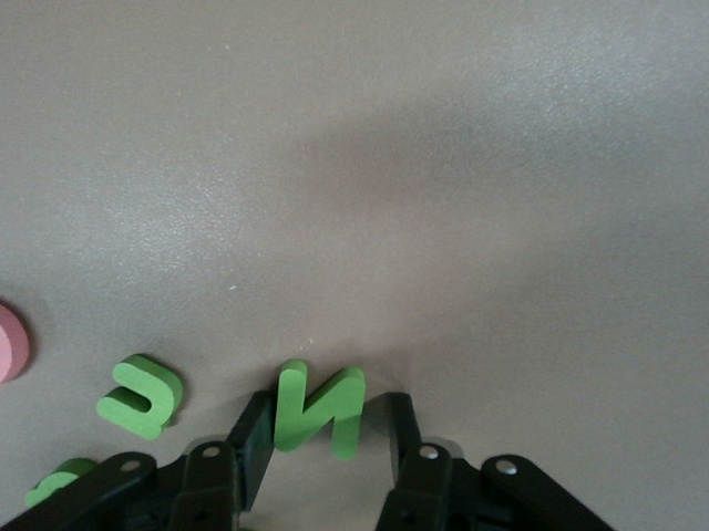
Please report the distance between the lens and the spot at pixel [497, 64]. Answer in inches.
5.4 in

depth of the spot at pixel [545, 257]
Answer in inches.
5.8 in

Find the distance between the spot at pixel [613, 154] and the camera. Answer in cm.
14.2 cm

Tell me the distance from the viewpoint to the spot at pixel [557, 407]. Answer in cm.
15.8 cm

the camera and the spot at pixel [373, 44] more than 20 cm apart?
No

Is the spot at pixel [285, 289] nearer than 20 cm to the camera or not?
Yes

